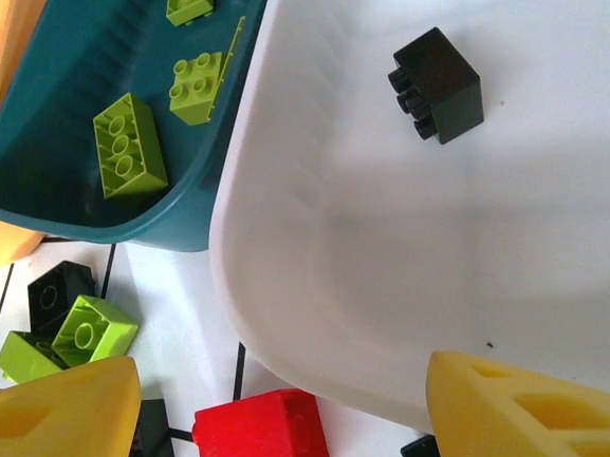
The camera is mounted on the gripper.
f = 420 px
the red lego at (x=260, y=434) forward separation from fingertips along the tool axis:
3.0 centimetres
sideways and up-down fingertip shift to the black lego at (x=439, y=84):
Right 6.0 centimetres, then up 5.0 centimetres
measured fingertip distance to the white tub at (x=377, y=229):
10.1 centimetres
end effector tip to the dark teal tub at (x=61, y=175) distance:
22.5 centimetres
